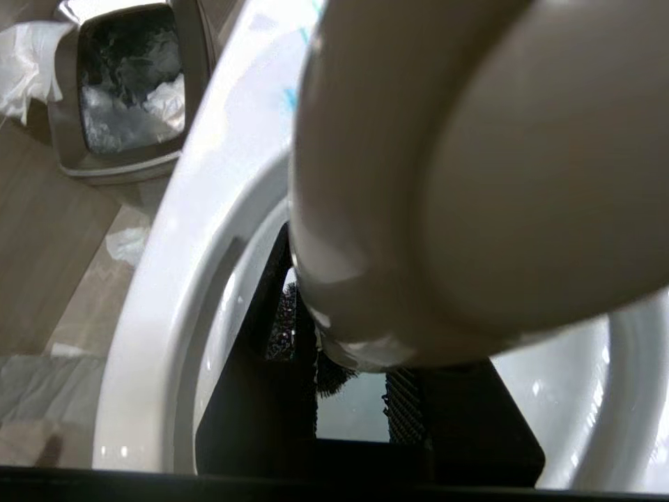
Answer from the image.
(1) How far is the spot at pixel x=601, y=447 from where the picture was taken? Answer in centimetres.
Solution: 29.6
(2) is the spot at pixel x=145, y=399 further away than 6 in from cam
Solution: Yep
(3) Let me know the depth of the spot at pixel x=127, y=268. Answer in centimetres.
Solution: 74.2
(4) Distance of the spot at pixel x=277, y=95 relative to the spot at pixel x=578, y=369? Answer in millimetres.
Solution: 288
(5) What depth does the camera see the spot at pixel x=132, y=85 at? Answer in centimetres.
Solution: 55.4
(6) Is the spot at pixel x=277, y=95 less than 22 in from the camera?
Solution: Yep
